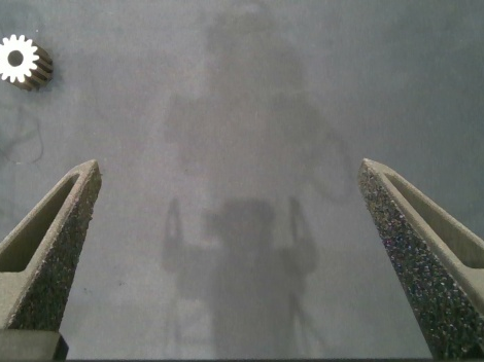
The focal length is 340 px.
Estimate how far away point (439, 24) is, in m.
0.284
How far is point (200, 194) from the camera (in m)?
0.297
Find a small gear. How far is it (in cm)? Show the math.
Location: (23, 61)
Opposite edges: (13, 83), (34, 42)
Apparent size = sqrt((34 - 13)^2 + (83 - 42)^2) = 46 px
Real size ≈ 4.0 cm
Depth = focal length * real size / apparent size = 340 * 4.0 / 46 = 29.6 cm
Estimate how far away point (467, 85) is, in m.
0.281
